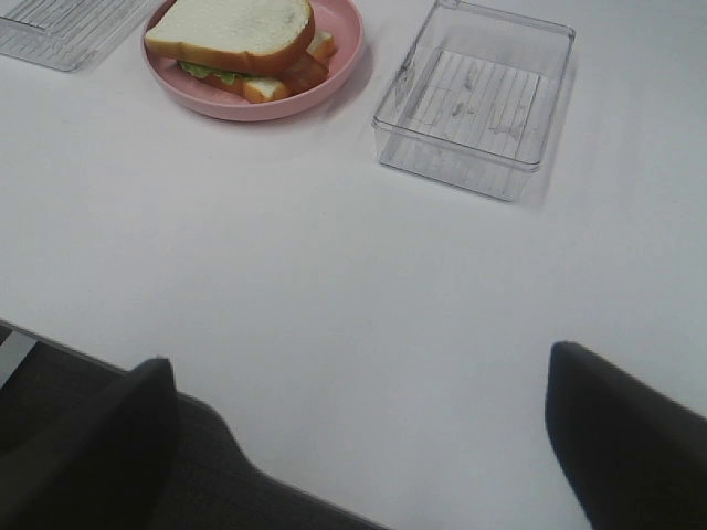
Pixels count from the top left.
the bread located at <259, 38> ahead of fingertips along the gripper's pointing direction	16 in
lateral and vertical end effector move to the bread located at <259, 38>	left: 3 in, then up: 3 in
